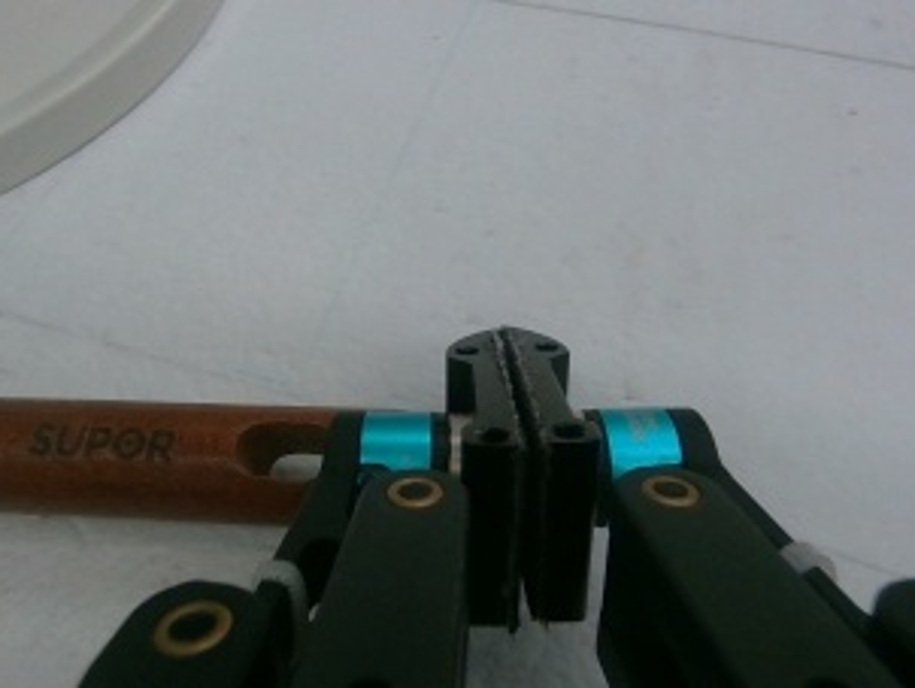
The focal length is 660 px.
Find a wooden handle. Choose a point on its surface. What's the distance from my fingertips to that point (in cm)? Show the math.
Where the fingertips would meet: at (485, 401), depth ~ 11.2 cm
Wooden handle: at (101, 459), depth ~ 9.9 cm
Forward = object depth - fingertip depth = 9.9 - 11.2 = -1.3 cm
Right of the fingertips ~ -5.9 cm
Down from the fingertips ~ 0.8 cm
Distance = sqrt(forward**2 + right**2 + down**2) = sqrt((-1.3)**2 + (-5.9)**2 + 0.8**2) = 6.1 cm
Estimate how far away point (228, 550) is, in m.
0.10
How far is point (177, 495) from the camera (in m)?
0.09
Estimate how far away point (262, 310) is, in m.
0.13
